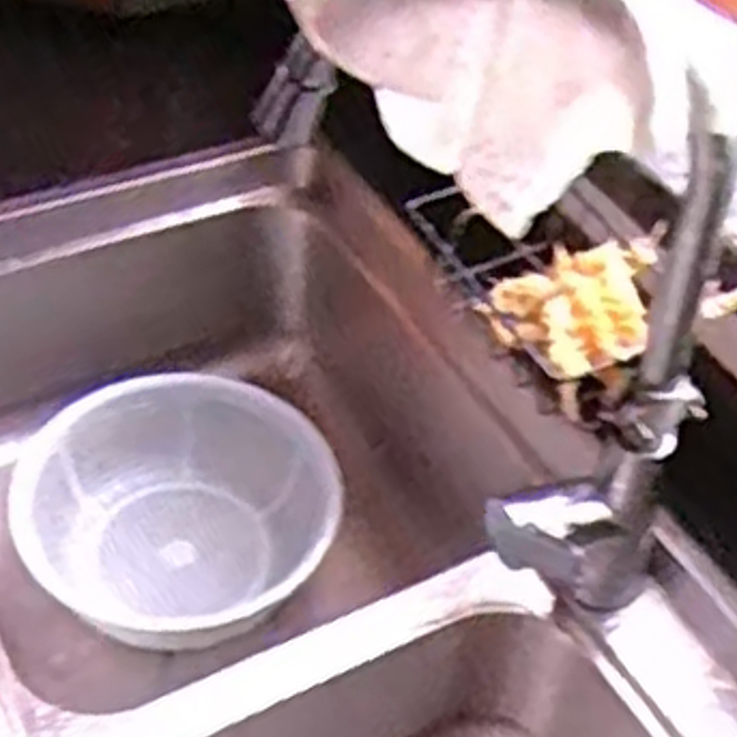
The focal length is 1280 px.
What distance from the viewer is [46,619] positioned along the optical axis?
96.9 centimetres

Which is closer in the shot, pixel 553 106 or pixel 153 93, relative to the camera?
pixel 553 106

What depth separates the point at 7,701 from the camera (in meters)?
0.75

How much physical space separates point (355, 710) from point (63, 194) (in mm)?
468

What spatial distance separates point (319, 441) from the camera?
1.09 metres

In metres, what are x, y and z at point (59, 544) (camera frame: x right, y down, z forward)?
(-0.251, 0.142, 1.044)

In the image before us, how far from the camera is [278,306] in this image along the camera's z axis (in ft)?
3.72

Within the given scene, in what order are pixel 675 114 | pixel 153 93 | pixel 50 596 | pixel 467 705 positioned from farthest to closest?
pixel 153 93
pixel 50 596
pixel 467 705
pixel 675 114

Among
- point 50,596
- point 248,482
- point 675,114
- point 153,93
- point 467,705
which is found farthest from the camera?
point 153,93

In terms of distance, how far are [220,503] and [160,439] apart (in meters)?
0.07

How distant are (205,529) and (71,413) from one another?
0.14 m

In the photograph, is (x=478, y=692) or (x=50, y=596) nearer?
(x=478, y=692)

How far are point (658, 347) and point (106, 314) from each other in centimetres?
55.5

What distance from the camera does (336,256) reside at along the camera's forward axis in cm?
109.7

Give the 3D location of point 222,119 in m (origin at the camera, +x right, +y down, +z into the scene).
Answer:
(-0.145, -0.248, 1.260)

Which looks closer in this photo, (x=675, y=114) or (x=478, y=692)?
(x=675, y=114)

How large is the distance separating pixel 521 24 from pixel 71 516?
64.7cm

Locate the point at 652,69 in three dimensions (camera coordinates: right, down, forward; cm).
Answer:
(12.1, -12.8, 53.8)

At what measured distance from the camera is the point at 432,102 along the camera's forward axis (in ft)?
1.93

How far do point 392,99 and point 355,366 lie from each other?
2.026 feet

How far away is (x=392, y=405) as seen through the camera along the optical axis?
4.039 feet

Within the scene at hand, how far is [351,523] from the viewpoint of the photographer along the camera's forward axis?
1308 mm

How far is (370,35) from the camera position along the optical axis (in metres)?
0.56
